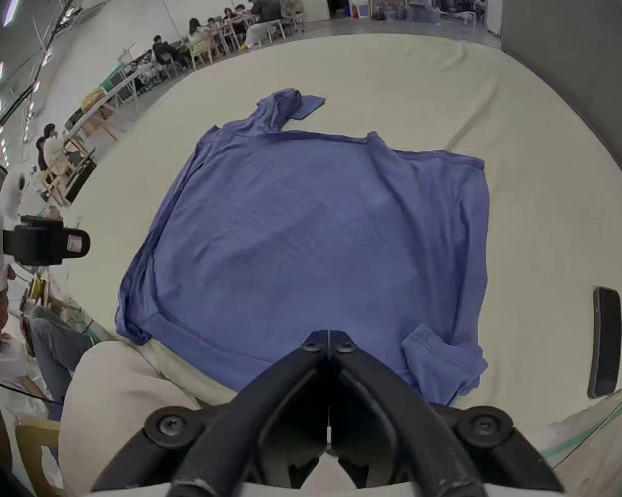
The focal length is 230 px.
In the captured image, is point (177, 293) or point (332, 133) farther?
point (332, 133)

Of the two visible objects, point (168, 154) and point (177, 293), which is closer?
point (177, 293)

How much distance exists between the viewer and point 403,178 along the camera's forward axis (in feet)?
0.886

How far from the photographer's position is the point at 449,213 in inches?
9.32

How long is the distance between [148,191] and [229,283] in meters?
0.370

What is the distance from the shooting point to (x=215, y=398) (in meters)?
0.210

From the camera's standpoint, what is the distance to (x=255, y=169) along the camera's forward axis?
35.8 cm

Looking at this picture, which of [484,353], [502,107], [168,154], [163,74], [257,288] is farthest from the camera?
[163,74]

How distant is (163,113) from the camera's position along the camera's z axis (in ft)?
2.424

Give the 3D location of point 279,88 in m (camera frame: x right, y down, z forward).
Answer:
(-0.096, -0.443, 0.525)

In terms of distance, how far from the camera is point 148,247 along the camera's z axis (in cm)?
32.5

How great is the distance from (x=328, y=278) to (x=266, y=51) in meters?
1.319

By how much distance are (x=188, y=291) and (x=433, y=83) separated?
0.668 meters

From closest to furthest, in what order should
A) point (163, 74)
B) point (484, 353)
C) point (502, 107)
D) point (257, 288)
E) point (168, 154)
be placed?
point (484, 353) < point (257, 288) < point (502, 107) < point (168, 154) < point (163, 74)

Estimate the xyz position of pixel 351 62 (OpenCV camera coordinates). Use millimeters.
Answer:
(119, -591, 547)

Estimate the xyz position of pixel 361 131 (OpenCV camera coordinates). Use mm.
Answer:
(87, -204, 351)

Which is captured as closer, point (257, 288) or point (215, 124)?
point (257, 288)

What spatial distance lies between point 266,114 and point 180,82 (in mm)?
1285

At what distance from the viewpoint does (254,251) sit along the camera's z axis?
0.278 meters

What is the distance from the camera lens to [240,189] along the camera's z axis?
34.2 centimetres

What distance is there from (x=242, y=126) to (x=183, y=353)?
437mm

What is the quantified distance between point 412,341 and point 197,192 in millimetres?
396

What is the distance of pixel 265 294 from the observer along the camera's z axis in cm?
24.9
